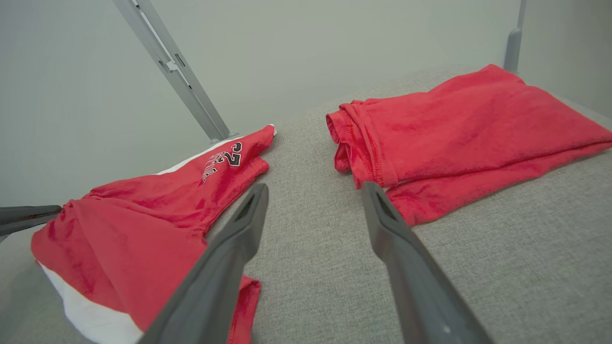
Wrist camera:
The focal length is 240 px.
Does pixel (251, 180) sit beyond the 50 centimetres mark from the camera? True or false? false
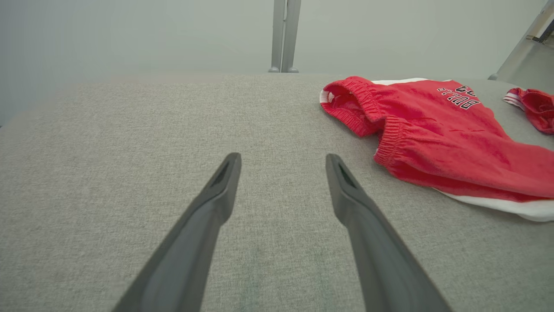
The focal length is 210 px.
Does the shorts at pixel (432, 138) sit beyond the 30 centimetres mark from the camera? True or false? false
